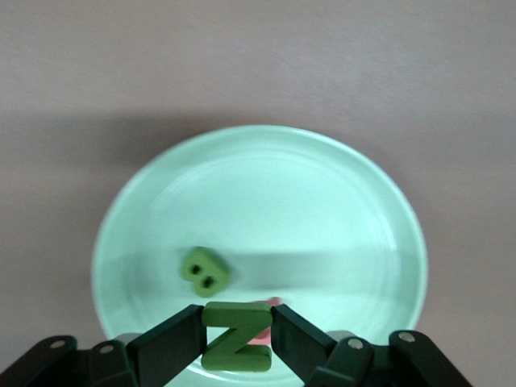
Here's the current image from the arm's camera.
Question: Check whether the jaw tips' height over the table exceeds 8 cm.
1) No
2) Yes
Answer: 1

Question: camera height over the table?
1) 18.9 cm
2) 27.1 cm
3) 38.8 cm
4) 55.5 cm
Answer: 1

